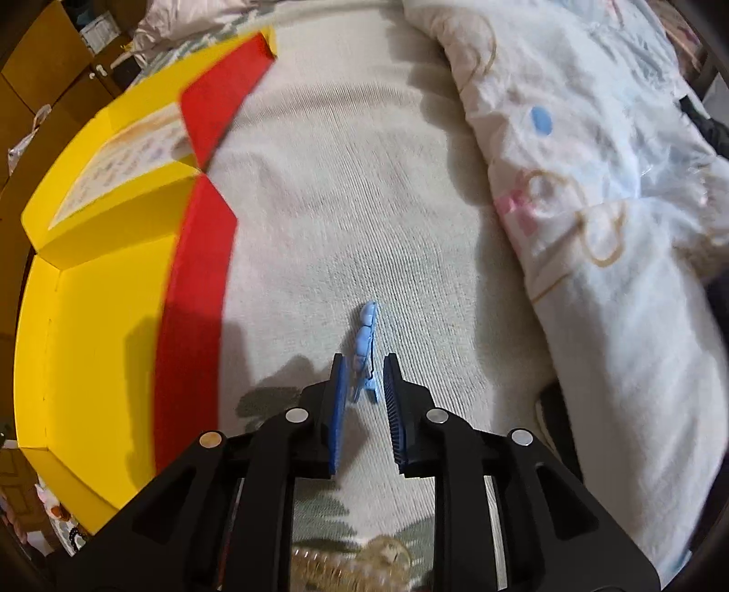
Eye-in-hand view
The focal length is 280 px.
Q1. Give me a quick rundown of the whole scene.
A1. A black two-jaw gripper is reaching over a pale cloth surface, with a small slim blue item lying just ahead of the jaws. An open yellow and red box sits on the left, and a bunched white fabric with colored patterns runs along the right. There's some brown clutter in the top left corner and a tan ridged object near the bottom edge.

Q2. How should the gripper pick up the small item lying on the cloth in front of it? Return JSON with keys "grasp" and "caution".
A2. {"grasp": "close the jaws across its narrow width, near the middle", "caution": "use light force and avoid pinching the cloth underneath"}

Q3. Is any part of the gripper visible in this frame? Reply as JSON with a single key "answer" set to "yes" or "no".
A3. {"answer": "yes"}

Q4. quick check: the point at (218, 153) or the point at (491, 324) closer to cam? Answer in a sentence.
A4. When the point at (218, 153) and the point at (491, 324) are compared by distance to the camera, the closer is the point at (491, 324).

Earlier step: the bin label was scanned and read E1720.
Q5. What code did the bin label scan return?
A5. The bin label scan returned E1720.

